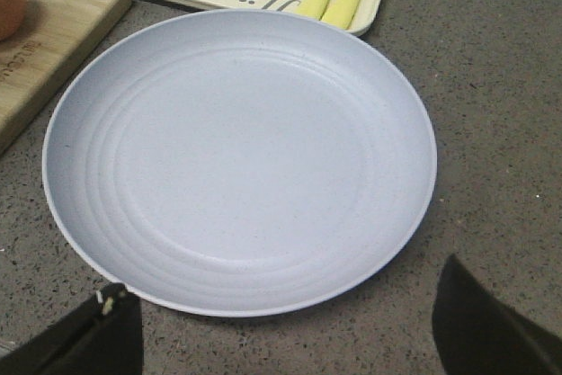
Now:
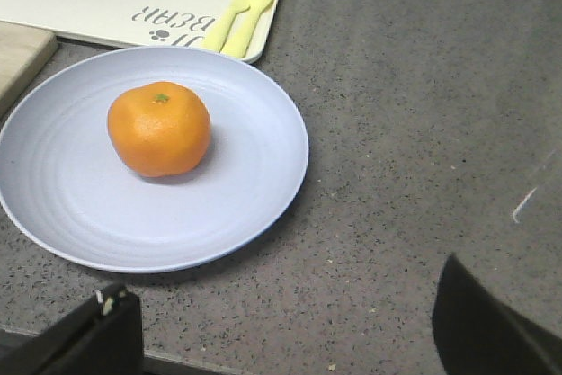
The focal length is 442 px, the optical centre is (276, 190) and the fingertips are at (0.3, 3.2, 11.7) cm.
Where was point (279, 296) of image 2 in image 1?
[384, 360]
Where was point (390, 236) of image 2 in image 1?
[539, 289]
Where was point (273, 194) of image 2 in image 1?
[381, 216]
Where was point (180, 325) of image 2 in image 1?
out of view
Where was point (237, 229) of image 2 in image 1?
[333, 260]
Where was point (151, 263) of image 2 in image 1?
[223, 300]
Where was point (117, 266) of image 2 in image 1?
[182, 303]
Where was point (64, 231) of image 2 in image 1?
[119, 240]
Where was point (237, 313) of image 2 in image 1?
out of view
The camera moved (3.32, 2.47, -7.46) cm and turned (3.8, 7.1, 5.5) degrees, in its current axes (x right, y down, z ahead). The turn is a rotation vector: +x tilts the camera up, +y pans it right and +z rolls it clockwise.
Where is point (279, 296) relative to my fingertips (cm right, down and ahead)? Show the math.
In image 1: (384, 360)
Lens distortion: small
With the camera's turn undone = (384, 360) rotated by (-3.8, -7.1, -5.5) degrees = (347, 381)
Disparity in y = 381 - 296 = 85 px
Pixels from centre = 381 - 190 = 191 px
Depth = (focal length * move down - pixels from centre * move ahead) / disparity = (442 * 2.47 - 191 * (-7.46)) / 85 = (1091.74 - (-1424.86)) / 85 = 2516.6 / 85 = 29.6 cm
Right of the camera = (x - centre x) * depth / focal length = (279 - 276) * 29.6 / 442 = 0.2 cm
Down from the camera = (y - centre y) * depth / focal length = (296 - 190) * 29.6 / 442 = 7.1 cm
Offset = (right, down, depth) - fingertips = (0.2, 7.1, 29.6) - (0.3, 3.2, 11.7) = (-0.1, 3.9, 17.9) cm
Between the fingers? no
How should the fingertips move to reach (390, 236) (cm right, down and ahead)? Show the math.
In image 1: (539, 289)
Lens distortion: small
With the camera's turn undone = (539, 289) rotated by (-3.8, -7.1, -5.5) degrees = (482, 291)
Disparity in x = 482 - 390 = 92 px
Pixels from centre = 482 - 276 = 206 px
Depth = (focal length * move right - pixels from centre * move ahead) / disparity = (442 * 3.32 - 206 * (-7.46)) / 92 = (1467.44 - (-1536.76)) / 92 = 3004.2 / 92 = 32.7 cm
Right of the camera = (x - centre x) * depth / focal length = (390 - 276) * 32.7 / 442 = 8.4 cm
Down from the camera = (y - centre y) * depth / focal length = (236 - 190) * 32.7 / 442 = 3.4 cm
Offset = (right, down, depth) - fingertips = (8.4, 3.4, 32.7) - (0.3, 3.2, 11.7) = (8.1, 0.2, 21.0) cm
Between the fingers? no
